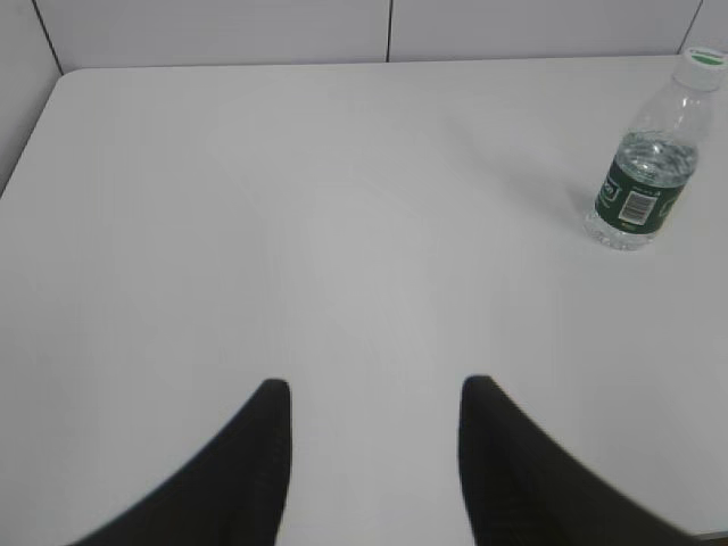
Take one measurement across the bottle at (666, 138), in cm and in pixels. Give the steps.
Physical size ≈ 17.4 cm
Edge pixels: (612, 247), (711, 49)
Size in pixels = √((711 - 612)² + (247 - 49)²) = 221 px
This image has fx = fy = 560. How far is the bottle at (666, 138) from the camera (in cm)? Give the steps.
Depth = focal length × physical size / size in pixels = 560 × 17.4 / 221 = 44.1 cm
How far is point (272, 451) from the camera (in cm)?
9.8
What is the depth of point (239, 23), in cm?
68.6
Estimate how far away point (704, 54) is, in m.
0.426
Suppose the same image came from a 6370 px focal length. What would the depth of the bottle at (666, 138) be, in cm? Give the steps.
Depth = focal length × physical size / size in pixels = 6370 × 17.4 / 221 = 501.5 cm
